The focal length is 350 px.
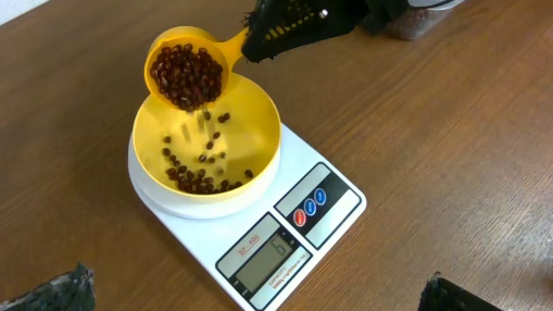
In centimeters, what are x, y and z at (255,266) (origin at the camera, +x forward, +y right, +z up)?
(29.8, -1.8, -9.6)

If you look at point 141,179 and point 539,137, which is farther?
point 539,137

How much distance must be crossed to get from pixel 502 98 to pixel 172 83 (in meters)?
0.383

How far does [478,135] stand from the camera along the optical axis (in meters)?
0.401

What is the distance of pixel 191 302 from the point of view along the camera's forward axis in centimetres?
29.8

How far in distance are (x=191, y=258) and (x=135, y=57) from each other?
25.8 cm

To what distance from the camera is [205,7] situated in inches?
18.70

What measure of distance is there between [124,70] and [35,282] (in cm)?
24.6

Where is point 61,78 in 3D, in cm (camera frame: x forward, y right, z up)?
(40.5, -25.3, 9.0)

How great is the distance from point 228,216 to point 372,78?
245 mm

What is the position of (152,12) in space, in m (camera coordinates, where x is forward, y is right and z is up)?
(0.464, -0.164, 0.188)

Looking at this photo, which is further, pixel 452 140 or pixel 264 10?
pixel 452 140

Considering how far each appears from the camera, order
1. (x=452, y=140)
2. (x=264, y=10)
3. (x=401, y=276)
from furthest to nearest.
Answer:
(x=452, y=140), (x=401, y=276), (x=264, y=10)

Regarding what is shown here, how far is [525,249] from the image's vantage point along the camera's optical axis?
0.342m

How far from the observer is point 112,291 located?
11.70 inches

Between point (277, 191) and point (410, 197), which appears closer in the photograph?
point (277, 191)

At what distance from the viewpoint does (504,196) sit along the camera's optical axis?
36.8 cm

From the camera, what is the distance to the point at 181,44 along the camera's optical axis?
0.838 feet

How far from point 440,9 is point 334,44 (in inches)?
4.84

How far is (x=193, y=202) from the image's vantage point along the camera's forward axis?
283 millimetres

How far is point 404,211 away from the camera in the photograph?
0.352m

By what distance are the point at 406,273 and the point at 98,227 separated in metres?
0.291

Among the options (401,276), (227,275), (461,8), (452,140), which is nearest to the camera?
(227,275)
